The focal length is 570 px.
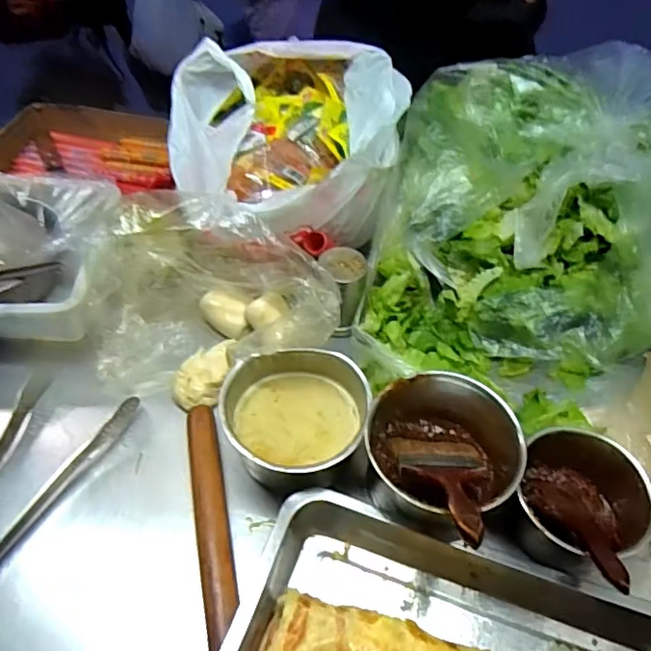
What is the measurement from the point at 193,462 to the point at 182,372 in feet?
0.396

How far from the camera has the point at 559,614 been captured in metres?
0.549

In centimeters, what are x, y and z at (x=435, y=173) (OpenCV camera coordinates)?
(13.7, -18.8, 70.5)

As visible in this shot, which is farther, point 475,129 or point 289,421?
point 475,129

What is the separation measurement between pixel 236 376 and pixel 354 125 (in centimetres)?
36.8

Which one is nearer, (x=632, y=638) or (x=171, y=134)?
(x=632, y=638)

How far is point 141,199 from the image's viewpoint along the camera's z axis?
0.701m

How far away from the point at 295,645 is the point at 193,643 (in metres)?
0.106

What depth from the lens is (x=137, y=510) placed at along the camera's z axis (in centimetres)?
58.8

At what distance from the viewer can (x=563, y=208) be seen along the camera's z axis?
75.7 centimetres

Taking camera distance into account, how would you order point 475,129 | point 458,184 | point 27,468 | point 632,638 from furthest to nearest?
point 475,129 > point 458,184 > point 27,468 > point 632,638

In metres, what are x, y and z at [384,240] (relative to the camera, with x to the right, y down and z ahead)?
(0.075, -0.107, 0.716)

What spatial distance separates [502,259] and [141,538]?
1.777ft

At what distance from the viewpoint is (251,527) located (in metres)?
0.595

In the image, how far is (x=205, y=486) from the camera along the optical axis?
0.589 m

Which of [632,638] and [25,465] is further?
[25,465]

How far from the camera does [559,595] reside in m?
0.550

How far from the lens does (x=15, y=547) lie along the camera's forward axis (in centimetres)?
55.6

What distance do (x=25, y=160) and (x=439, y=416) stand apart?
2.636 feet

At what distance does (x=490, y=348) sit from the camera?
0.688m

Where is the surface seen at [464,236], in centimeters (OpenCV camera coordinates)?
(18.8, -12.0, 76.7)

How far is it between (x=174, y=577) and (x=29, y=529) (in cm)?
15.5

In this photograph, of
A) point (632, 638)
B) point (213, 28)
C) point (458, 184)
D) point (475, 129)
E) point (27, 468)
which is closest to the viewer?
point (632, 638)
